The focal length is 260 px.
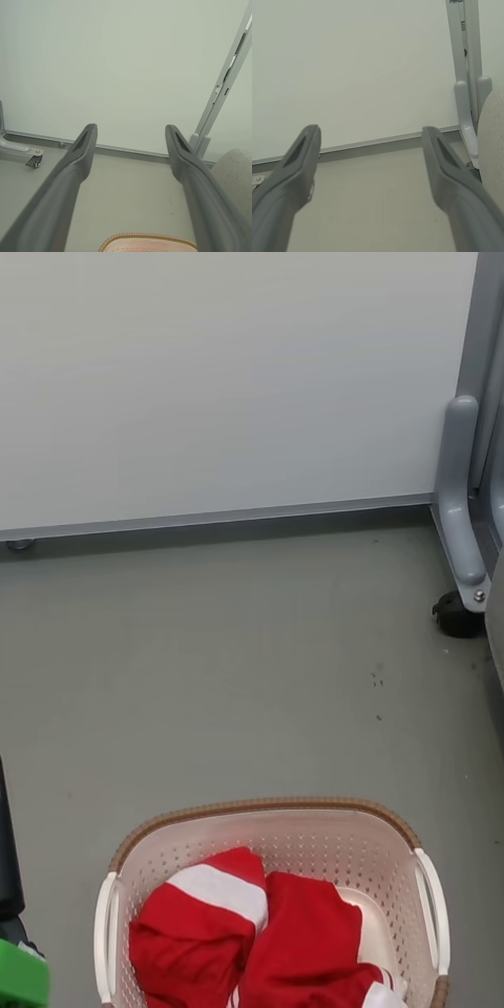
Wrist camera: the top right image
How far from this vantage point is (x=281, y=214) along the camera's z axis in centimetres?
7.4

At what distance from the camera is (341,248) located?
2.235 feet

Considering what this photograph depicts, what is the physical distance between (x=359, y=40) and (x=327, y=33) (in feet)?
0.32

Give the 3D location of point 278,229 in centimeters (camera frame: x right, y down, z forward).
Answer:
(-2.8, 2.9, 7.1)

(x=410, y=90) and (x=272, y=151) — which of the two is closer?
(x=410, y=90)

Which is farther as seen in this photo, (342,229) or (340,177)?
(340,177)

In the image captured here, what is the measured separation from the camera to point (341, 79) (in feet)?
2.67

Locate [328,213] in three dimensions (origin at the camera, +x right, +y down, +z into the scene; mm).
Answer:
(-155, 270, 796)

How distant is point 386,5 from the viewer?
2.264 ft

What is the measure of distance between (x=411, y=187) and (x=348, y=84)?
1.242 ft

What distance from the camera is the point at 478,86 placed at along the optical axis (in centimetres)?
78.1

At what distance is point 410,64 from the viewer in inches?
30.48

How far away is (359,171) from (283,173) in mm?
852

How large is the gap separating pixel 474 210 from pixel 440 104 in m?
0.79

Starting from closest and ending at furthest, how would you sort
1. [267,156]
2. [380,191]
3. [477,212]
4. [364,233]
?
[477,212] → [364,233] → [380,191] → [267,156]

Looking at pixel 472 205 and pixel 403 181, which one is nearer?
pixel 472 205

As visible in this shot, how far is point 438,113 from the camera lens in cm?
85.6

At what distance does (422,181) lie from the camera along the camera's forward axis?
0.80 metres

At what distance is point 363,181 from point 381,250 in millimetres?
263

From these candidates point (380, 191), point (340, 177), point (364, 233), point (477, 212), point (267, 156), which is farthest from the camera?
point (267, 156)

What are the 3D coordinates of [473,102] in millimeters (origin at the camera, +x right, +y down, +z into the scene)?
(295, -74, 817)

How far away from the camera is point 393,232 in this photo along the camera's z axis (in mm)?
684

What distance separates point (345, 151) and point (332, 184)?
0.18m
